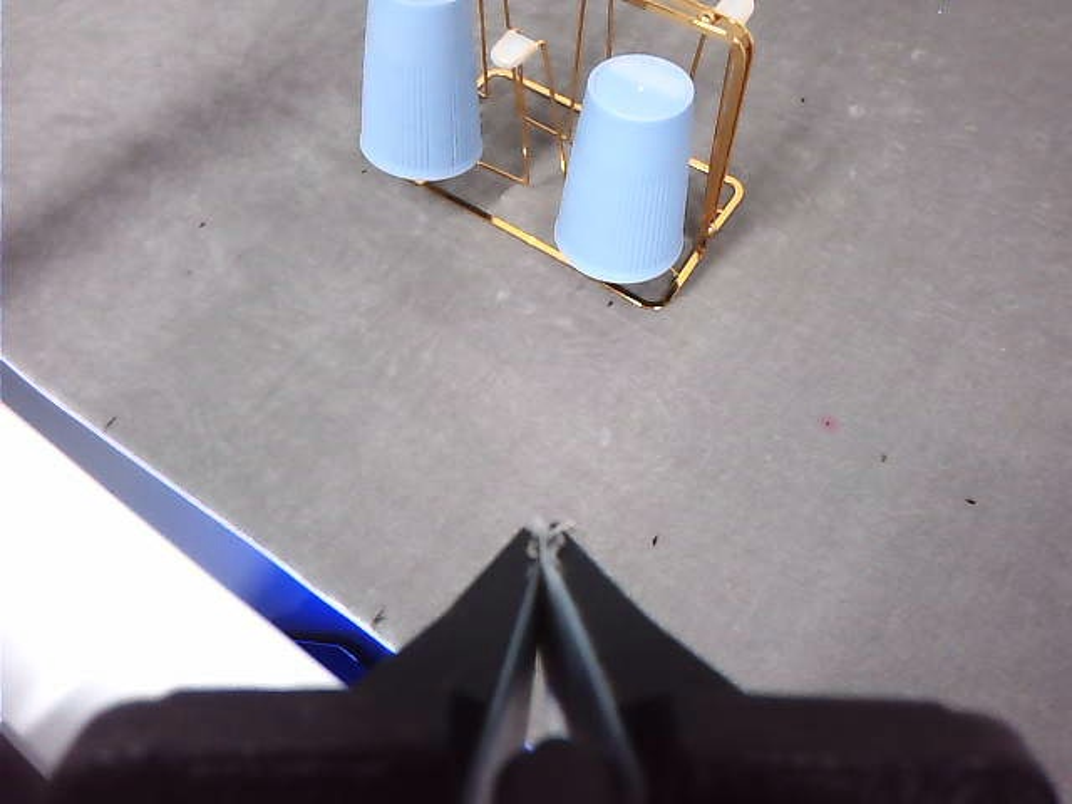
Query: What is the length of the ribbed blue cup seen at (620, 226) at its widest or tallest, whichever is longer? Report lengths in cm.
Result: 12.3 cm
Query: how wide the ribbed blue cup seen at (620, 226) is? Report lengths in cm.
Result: 6.5 cm
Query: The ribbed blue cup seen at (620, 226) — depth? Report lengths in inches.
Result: 16.8 in
